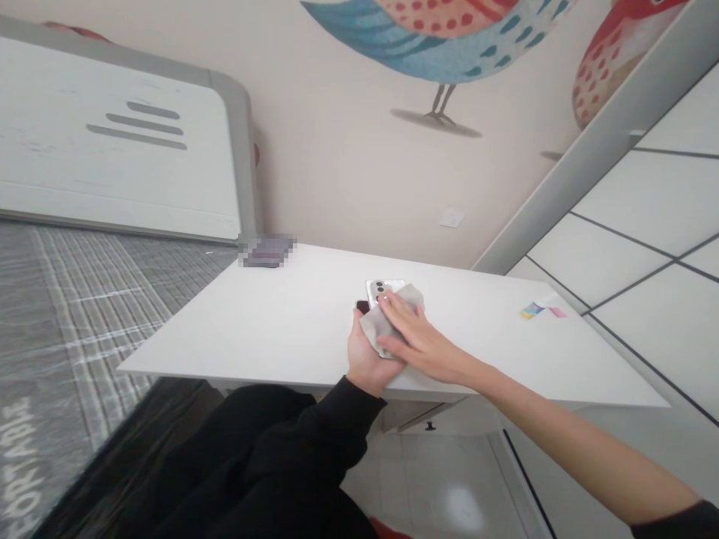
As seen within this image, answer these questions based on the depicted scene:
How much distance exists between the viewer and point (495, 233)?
99.7 centimetres

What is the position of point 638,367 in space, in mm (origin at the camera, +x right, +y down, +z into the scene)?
(605, 283, 441)

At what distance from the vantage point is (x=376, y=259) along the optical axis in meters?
0.59

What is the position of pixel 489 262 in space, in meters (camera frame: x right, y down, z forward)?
(0.594, -0.042, 1.022)

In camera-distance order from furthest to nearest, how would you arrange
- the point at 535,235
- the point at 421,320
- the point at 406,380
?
the point at 535,235 → the point at 406,380 → the point at 421,320

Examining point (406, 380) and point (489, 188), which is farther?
point (489, 188)

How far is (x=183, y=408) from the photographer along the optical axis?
486 millimetres

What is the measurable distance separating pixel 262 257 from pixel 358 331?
0.36 metres

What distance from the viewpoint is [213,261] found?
0.83 m

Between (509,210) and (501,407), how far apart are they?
0.99 m

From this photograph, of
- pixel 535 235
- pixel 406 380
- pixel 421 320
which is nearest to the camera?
pixel 421 320

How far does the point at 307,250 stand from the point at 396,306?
1.261 feet

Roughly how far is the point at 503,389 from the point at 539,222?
34.42 inches

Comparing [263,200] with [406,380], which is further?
[263,200]

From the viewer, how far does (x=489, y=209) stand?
0.95m

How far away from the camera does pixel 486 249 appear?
104.0 cm

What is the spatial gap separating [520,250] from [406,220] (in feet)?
1.63

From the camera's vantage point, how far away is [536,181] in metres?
0.86

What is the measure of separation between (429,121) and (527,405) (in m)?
0.96

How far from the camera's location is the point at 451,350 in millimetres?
271

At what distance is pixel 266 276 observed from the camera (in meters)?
0.52

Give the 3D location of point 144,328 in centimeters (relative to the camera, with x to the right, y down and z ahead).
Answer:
(-46.5, 17.4, 57.7)

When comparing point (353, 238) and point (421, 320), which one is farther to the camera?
point (353, 238)
